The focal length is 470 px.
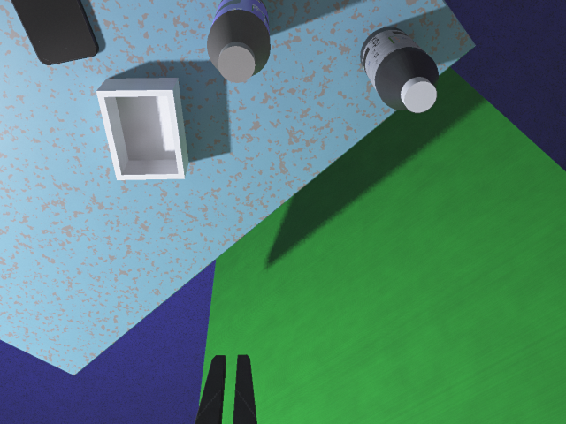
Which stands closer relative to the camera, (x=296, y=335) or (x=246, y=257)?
(x=296, y=335)

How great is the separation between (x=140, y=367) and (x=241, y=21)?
1.913m

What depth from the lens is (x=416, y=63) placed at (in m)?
0.447

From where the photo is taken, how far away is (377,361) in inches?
30.09

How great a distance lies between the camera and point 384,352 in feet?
2.509

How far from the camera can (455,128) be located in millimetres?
992

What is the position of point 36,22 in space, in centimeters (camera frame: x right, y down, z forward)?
(-26.8, -20.6, 50.9)

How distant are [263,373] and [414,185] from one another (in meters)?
0.497

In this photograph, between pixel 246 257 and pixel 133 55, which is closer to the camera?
pixel 133 55

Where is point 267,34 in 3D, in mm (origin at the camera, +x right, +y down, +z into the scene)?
(-14, -159, 418)

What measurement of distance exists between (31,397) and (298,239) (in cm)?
168.4

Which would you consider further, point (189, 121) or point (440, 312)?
point (440, 312)

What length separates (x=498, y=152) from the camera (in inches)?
33.71

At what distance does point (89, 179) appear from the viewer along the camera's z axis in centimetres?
63.0

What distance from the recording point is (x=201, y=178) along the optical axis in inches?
25.07

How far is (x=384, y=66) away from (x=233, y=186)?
27.3 cm

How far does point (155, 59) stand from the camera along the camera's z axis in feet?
1.786
